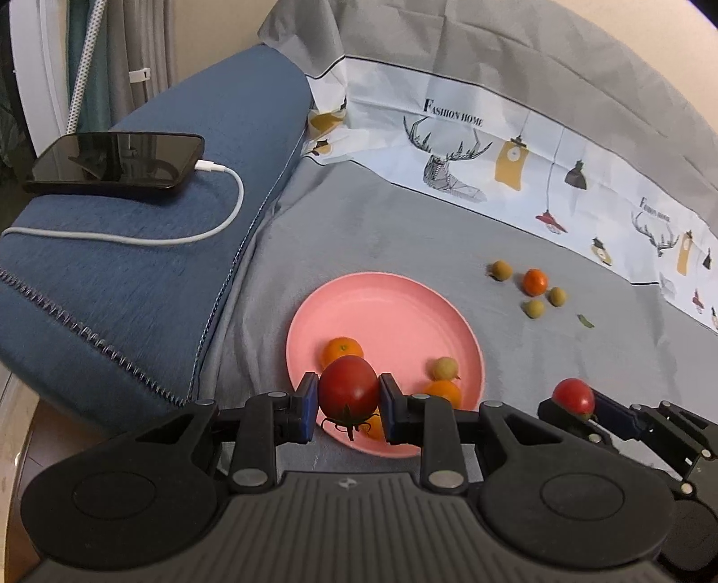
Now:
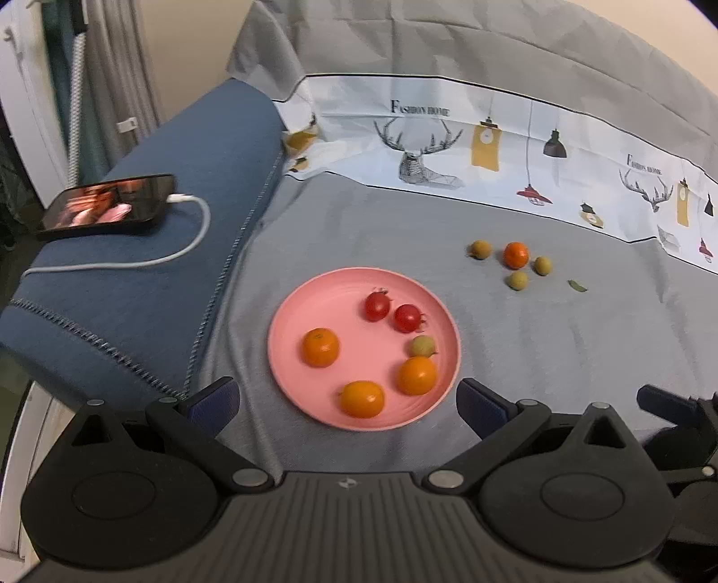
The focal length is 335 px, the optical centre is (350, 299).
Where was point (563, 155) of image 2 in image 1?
[583, 186]
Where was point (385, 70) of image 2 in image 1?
[426, 67]
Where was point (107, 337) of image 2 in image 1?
[104, 332]
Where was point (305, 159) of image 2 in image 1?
[327, 143]
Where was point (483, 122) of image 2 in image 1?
[513, 139]
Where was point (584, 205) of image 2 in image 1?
[595, 240]
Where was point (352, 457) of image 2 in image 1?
hidden
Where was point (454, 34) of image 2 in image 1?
[503, 46]
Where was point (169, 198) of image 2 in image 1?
[197, 165]
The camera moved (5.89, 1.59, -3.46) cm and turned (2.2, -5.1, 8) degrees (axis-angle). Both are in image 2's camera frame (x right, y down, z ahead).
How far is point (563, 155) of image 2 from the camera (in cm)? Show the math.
Same point in image 1: (583, 186)
Lens distortion: too large to triangulate
Depth by eye ≈ 58.6 cm
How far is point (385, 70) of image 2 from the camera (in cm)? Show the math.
Same point in image 1: (426, 67)
Lens distortion: too large to triangulate
Depth by eye ≈ 55.7 cm
